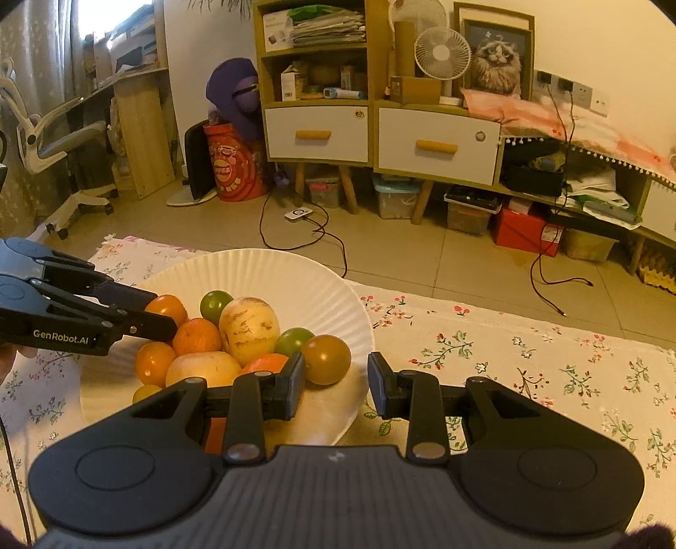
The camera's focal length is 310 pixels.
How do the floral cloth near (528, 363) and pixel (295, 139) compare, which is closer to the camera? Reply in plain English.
When the floral cloth near (528, 363) and pixel (295, 139) are compared by distance to the camera, the closer is the floral cloth near (528, 363).
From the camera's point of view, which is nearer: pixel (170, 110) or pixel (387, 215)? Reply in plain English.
For pixel (170, 110) versus pixel (387, 215), closer to the camera is pixel (387, 215).
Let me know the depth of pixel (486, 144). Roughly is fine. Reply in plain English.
The distance between the lens and pixel (486, 144) is 747 mm.
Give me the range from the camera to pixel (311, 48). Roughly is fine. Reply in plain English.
The picture puts pixel (311, 48) at a depth of 751 mm.
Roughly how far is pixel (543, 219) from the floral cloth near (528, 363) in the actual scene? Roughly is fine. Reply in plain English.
The distance separating pixel (543, 219) and the floral cloth near (528, 363) is roughly 823 mm.
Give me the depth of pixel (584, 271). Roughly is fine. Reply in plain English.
From the viewpoint of this photo, pixel (584, 271) is 791 mm away.
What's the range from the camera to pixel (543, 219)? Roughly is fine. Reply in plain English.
The picture puts pixel (543, 219) at a depth of 802 mm.
